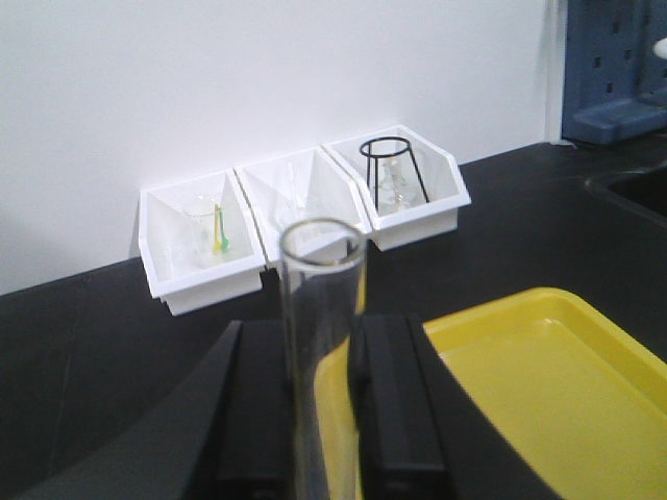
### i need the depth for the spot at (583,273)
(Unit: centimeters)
Estimated at 67.3cm.

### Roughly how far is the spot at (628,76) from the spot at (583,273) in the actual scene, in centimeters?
Roughly 55.4cm in a straight line.

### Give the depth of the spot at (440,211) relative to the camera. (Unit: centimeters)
Depth: 75.9cm.

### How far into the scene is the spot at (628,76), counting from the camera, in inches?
39.9in from the camera.

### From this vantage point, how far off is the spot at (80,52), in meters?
Close to 0.735m.

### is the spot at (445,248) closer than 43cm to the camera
No.

